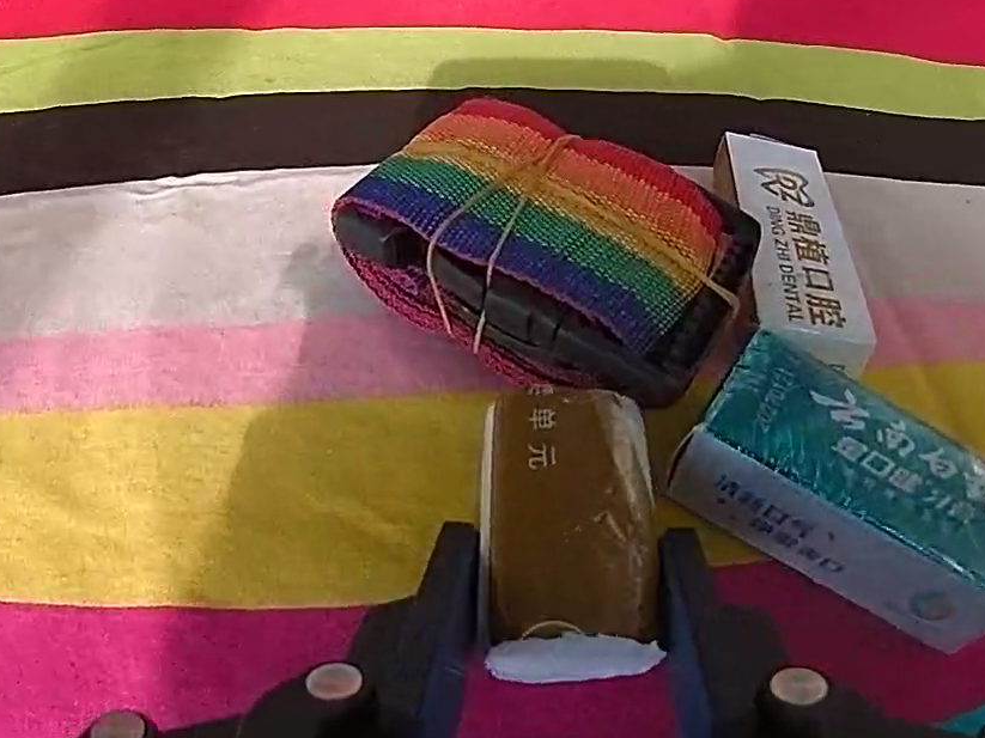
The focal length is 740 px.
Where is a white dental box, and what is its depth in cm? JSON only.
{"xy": [792, 248], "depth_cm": 16.9}
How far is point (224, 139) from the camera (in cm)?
19.3
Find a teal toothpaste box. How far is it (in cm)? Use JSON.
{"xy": [861, 501], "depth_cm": 11.3}
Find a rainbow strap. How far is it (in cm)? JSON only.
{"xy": [547, 213], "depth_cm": 13.8}
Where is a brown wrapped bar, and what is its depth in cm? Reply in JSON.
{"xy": [570, 530], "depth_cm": 10.6}
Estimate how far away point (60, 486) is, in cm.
12.0
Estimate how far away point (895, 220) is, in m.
0.213
